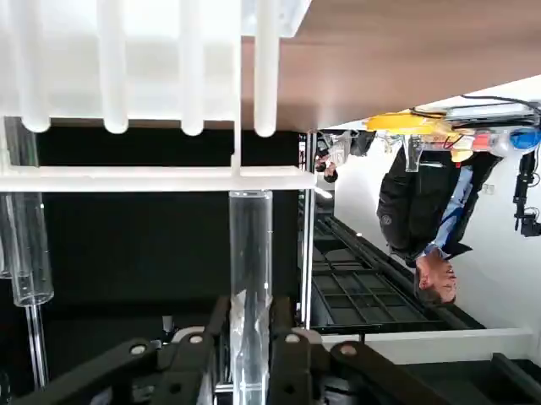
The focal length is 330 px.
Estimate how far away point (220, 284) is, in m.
1.445
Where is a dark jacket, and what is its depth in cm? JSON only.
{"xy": [414, 198], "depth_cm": 138.2}
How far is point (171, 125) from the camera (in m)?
1.157
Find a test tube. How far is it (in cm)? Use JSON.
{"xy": [250, 207], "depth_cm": 13.3}
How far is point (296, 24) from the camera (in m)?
0.176
